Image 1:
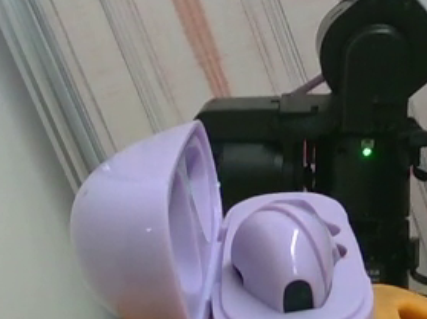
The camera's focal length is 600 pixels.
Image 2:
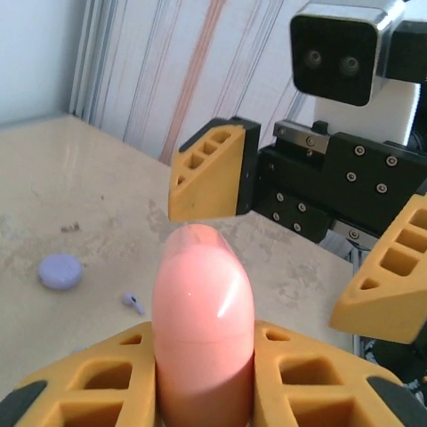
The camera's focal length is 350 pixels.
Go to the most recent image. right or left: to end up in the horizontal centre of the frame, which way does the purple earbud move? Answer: right
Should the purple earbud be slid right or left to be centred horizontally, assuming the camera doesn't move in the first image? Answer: left
